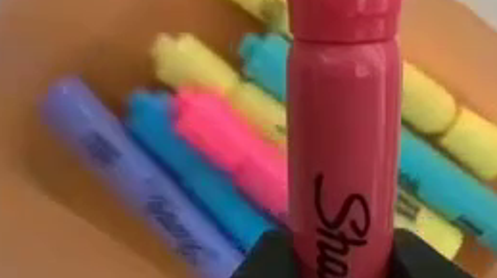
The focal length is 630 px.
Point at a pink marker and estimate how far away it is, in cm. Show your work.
Position in the image: (338, 68)
Opposite edges: (288, 162), (398, 162)
Size in the image = 398 - 288 = 110 px
Real size ≈ 1.7 cm
Depth = focal length · real size / size in the image = 630 · 1.7 / 110 = 9.7 cm
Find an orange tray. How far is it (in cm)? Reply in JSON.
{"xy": [8, 106], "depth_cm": 21.5}
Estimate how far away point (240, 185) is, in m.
0.209
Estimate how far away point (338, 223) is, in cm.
9.3
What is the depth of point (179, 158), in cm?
20.7
